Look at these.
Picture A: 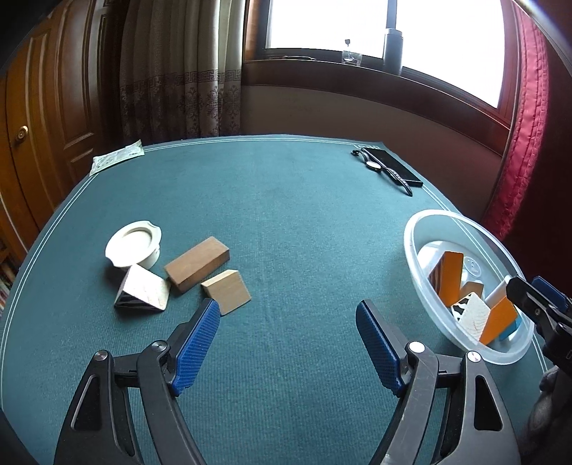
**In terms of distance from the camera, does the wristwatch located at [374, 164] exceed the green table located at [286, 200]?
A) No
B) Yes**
B)

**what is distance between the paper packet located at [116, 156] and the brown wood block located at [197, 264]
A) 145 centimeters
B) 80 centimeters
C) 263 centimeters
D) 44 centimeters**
D)

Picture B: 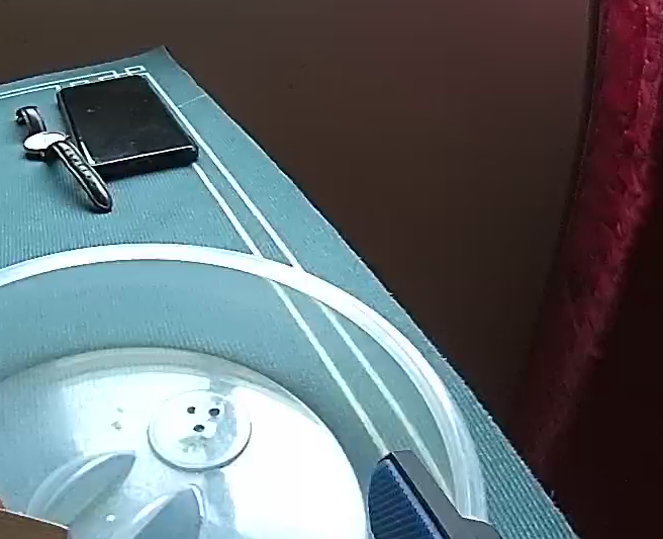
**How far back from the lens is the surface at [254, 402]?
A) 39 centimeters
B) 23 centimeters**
B)

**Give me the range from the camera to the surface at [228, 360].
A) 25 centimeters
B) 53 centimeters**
A)

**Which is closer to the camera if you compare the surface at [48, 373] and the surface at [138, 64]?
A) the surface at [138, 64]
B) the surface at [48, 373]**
B)

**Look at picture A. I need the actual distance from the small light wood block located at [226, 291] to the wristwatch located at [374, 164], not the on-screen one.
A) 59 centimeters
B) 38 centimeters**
B)

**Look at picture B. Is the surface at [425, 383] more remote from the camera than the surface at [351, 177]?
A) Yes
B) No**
B)

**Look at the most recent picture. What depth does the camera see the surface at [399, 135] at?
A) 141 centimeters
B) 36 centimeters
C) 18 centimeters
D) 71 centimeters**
D)

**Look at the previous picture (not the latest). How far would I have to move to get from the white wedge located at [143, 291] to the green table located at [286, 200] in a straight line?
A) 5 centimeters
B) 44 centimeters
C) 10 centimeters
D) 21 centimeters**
D)

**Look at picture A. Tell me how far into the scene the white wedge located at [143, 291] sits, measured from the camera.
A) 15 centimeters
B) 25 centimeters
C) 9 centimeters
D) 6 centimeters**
A)

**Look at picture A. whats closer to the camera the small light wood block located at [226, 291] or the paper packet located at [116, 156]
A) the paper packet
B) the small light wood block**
B)

